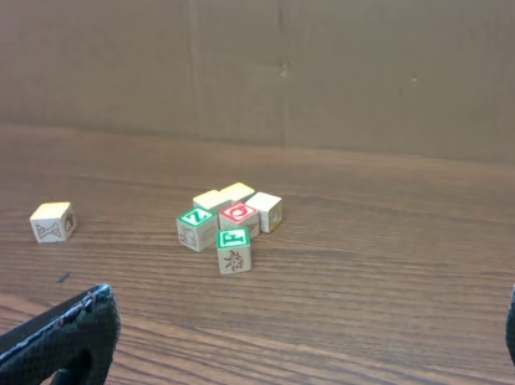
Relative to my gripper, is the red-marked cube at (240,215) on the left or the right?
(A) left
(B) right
(A) left
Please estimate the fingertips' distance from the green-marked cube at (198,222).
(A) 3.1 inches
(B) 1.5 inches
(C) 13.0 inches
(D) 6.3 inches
(C) 13.0 inches
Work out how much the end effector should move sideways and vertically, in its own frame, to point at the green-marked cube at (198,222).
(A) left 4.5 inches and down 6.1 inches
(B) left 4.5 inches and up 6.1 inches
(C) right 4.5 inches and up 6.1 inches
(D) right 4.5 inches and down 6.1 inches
(A) left 4.5 inches and down 6.1 inches
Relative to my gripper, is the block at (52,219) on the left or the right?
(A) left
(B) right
(A) left
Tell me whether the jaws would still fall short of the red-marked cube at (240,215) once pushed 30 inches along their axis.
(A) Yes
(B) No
(B) No
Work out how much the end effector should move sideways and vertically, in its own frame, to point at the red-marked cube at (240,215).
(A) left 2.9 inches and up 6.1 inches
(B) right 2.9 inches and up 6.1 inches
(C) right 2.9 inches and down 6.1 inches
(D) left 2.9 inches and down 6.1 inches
(D) left 2.9 inches and down 6.1 inches
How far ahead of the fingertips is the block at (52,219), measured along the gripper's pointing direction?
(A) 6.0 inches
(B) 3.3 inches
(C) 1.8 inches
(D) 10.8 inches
(D) 10.8 inches
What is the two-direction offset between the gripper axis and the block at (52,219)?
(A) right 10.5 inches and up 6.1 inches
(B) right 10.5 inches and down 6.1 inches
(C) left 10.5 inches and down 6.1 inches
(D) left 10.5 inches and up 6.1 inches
(C) left 10.5 inches and down 6.1 inches
